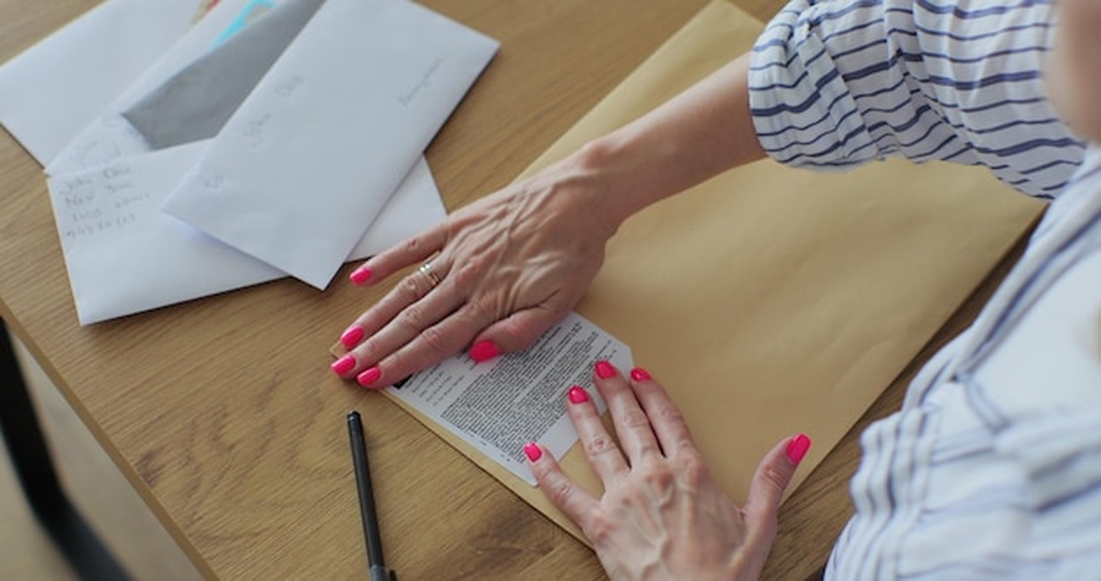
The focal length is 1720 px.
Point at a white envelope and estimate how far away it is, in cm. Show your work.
Location: (169, 247)
Endpoints: (64, 243), (444, 215)
Size in the image = sqrt((444 - 64)^2 + (243 - 215)^2) = 381 px
True size: about 21.5 cm
Distance from the camera = focal length * true size / size in the image = 1720 * 21.5 / 381 = 97.1 cm
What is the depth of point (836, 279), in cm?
96.9
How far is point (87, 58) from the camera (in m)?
1.035
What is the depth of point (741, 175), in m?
1.017
